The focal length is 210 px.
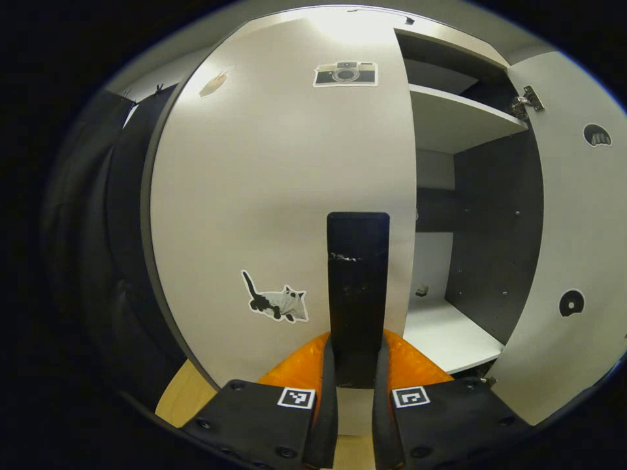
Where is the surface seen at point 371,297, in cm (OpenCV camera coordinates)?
(2.8, 3.6, 9.7)

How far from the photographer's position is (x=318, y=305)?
152mm

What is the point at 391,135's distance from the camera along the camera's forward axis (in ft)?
0.40

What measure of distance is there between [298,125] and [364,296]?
5.07 inches

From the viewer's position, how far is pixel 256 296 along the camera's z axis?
15.8 cm

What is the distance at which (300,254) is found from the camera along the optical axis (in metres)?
0.15

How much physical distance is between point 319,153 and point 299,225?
0.06 meters

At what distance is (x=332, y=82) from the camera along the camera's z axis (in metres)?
0.12

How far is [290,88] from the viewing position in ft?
0.40

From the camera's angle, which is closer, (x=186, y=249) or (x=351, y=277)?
(x=351, y=277)

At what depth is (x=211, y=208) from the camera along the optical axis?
145 mm

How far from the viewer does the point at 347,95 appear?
0.12 metres

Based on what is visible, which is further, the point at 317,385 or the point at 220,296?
the point at 220,296

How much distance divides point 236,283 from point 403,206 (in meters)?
0.14

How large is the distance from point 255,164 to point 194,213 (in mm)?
66

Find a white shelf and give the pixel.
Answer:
(456, 117)

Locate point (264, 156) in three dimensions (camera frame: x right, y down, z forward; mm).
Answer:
(-35, -60, 133)
